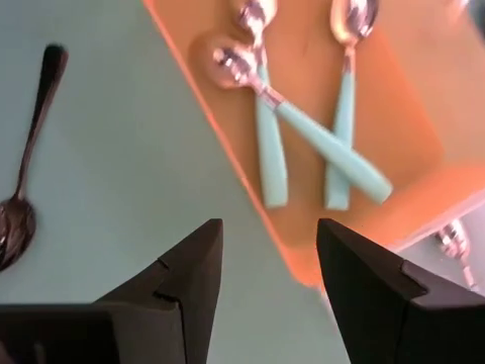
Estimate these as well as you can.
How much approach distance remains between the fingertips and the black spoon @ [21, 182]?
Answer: 13.2 centimeters.
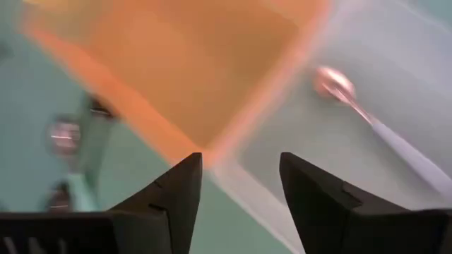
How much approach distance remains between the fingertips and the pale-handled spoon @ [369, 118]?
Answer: 11.1 centimeters.
